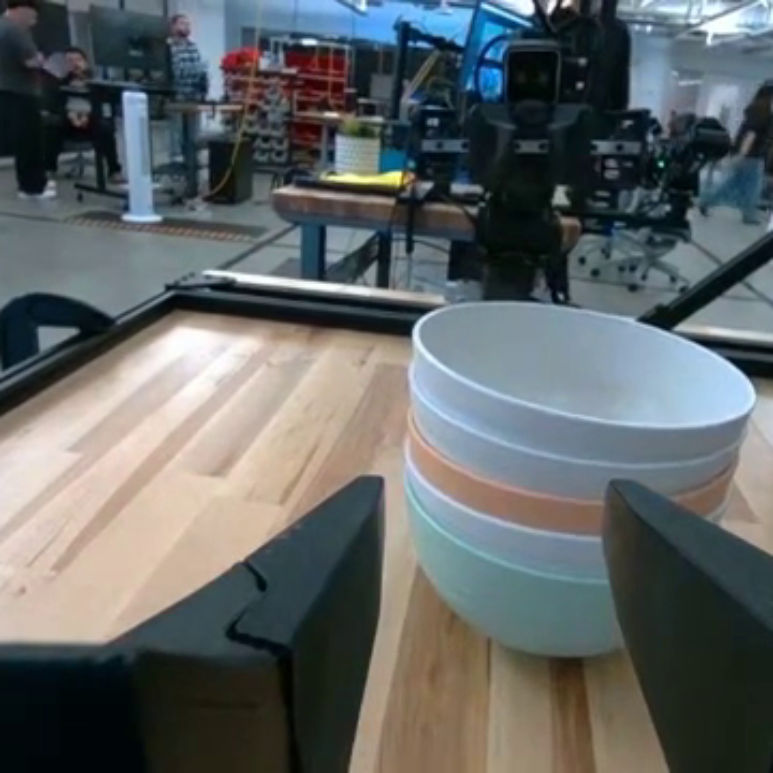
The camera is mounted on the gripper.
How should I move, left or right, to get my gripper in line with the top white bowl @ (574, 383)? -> In this image, the top white bowl @ (574, 383) sits on the gripper's right.
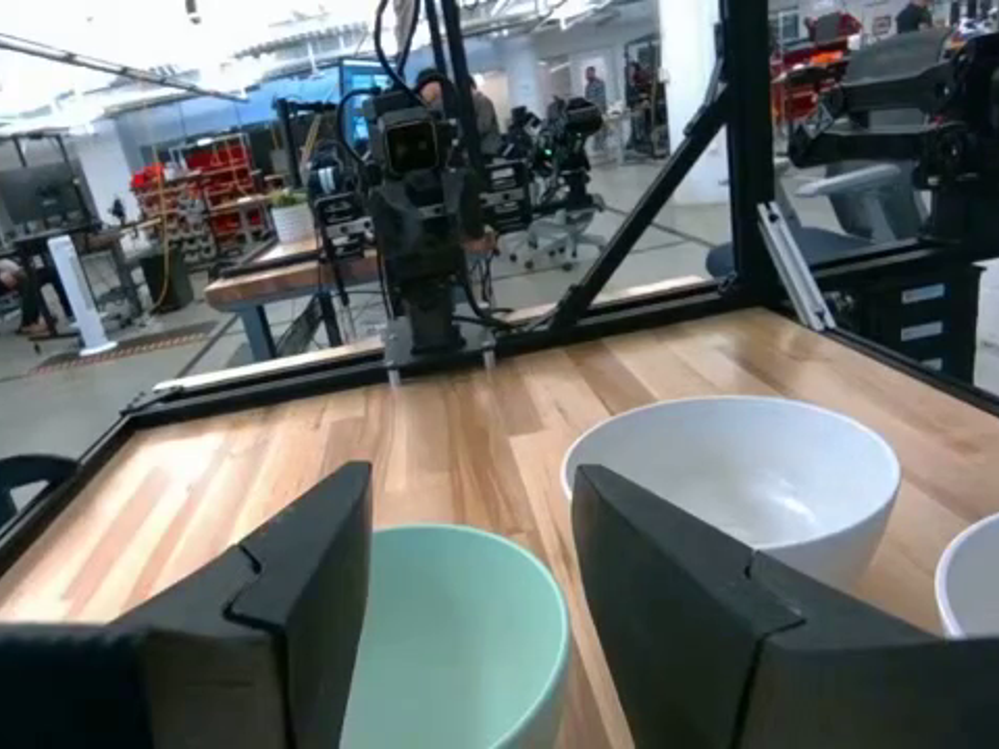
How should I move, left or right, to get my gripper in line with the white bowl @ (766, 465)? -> In this image, the white bowl @ (766, 465) sits on the gripper's right.
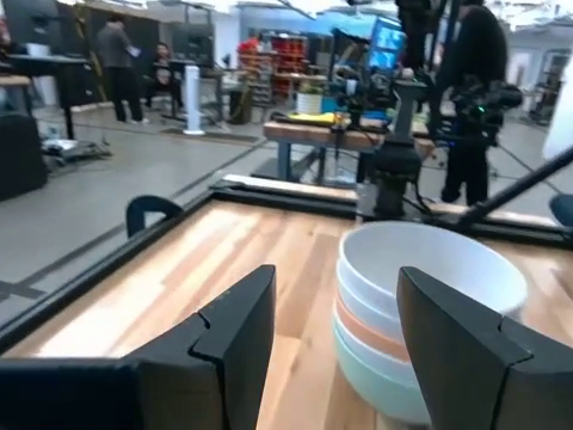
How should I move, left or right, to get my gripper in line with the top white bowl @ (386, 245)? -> In this image, the top white bowl @ (386, 245) sits on the gripper's right.
